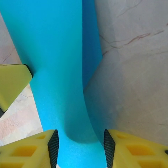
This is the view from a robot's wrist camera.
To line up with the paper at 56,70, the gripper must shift left.
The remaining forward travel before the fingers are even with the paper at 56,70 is 3.3 centimeters.
